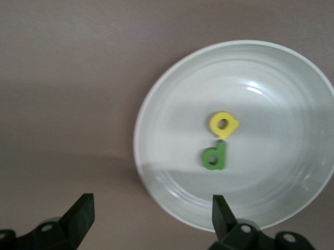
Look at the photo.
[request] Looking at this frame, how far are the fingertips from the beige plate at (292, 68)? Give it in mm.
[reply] 167 mm
